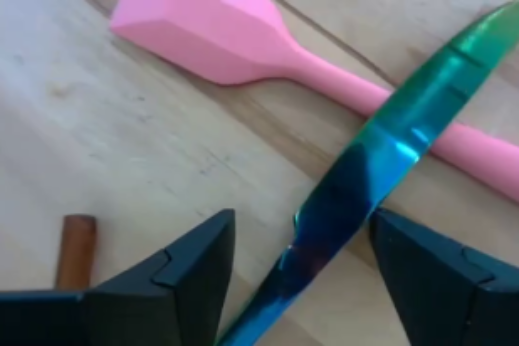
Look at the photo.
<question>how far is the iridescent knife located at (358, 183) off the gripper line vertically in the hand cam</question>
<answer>Up by 23 mm</answer>
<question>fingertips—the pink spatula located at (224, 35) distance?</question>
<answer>67 mm</answer>
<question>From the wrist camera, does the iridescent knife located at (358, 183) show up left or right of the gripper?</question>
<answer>Right</answer>
